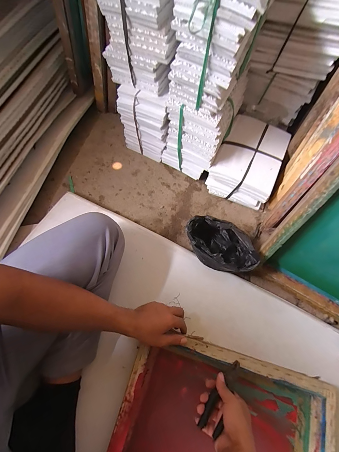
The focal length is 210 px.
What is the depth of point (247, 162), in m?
0.672
